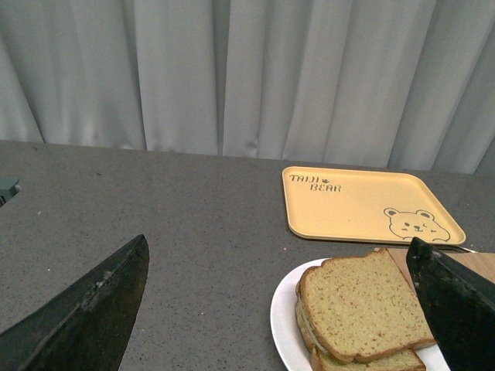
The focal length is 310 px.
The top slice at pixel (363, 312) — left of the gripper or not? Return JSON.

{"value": false}

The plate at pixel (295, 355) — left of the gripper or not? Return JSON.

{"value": false}

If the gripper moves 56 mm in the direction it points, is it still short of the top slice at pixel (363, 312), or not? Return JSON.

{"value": true}

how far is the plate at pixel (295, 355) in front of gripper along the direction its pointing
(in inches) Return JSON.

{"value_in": 4.5}

